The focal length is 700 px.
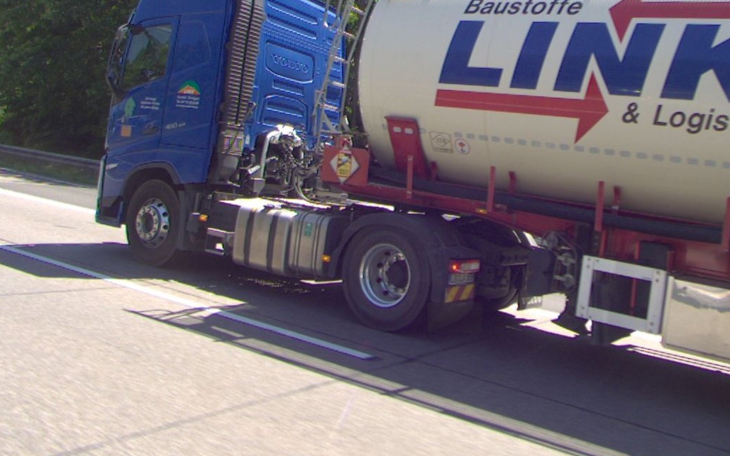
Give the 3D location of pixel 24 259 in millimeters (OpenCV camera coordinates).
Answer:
(-3959, 331, 8772)

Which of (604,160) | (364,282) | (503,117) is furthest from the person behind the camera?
(364,282)

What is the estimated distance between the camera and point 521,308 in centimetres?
619

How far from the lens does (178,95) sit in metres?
8.78

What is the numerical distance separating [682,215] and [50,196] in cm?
1574

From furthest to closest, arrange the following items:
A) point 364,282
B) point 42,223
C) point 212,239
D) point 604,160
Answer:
point 42,223
point 212,239
point 364,282
point 604,160

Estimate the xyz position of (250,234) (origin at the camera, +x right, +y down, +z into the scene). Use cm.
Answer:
(-124, 6, 793)

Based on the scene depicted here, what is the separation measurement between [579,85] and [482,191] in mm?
1248

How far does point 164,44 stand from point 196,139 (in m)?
1.16

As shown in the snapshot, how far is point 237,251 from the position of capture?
808 cm

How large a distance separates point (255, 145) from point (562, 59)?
147 inches

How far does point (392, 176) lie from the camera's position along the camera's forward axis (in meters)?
6.85

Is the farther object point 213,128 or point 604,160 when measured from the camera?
point 213,128

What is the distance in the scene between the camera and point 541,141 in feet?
20.0

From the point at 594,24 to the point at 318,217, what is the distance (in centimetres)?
346

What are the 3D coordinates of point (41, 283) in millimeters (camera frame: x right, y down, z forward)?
(-3221, 522, 7514)

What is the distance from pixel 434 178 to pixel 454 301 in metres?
1.54

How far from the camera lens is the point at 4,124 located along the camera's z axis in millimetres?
44693

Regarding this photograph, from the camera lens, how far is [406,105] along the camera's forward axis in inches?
289

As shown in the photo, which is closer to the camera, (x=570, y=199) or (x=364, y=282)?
(x=570, y=199)

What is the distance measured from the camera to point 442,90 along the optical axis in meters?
6.53

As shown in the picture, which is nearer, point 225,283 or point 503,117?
point 503,117

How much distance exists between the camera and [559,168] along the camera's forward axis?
20.1ft
